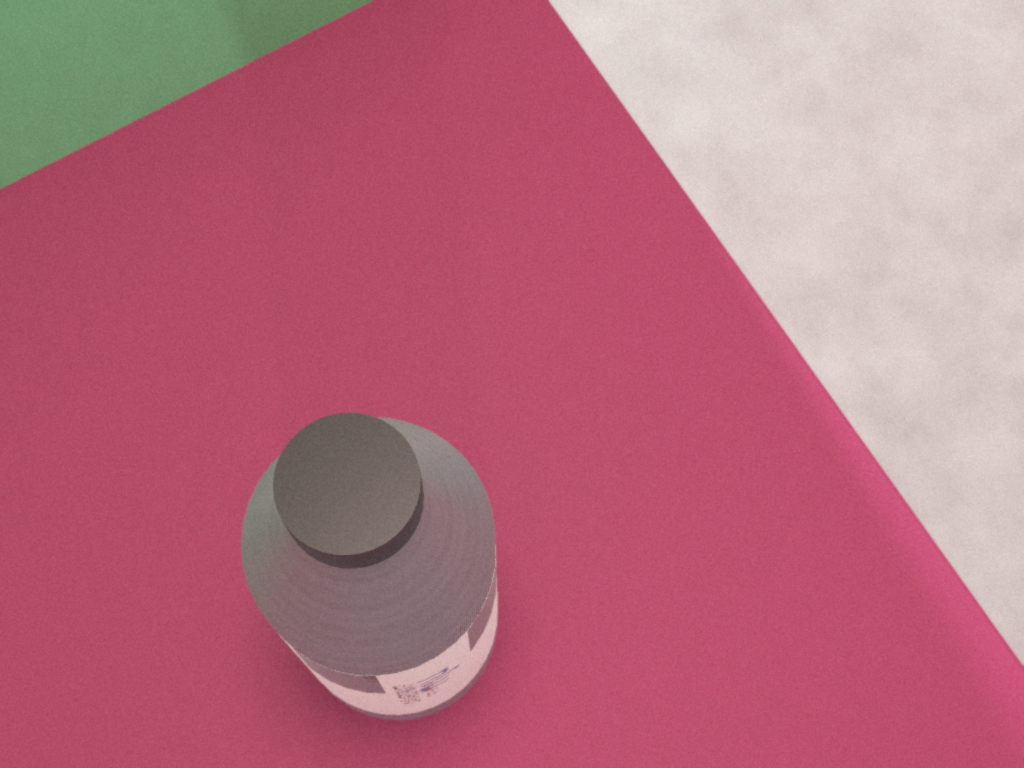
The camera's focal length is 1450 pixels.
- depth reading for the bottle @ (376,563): 30 cm
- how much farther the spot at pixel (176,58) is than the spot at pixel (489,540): 15 cm
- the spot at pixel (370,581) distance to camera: 31 cm
